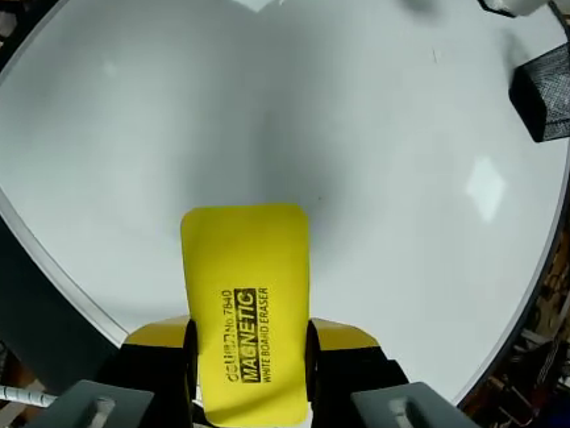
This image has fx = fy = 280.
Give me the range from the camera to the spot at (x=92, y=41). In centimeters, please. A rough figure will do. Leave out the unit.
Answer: 15
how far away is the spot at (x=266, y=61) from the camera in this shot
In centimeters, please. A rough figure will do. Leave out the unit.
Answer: 17
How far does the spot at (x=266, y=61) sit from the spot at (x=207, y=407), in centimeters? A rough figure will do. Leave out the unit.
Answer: 21
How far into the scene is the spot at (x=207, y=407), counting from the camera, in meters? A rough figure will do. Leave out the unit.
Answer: 0.09
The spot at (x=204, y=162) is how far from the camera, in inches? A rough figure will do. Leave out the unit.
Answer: 7
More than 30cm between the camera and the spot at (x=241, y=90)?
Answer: no
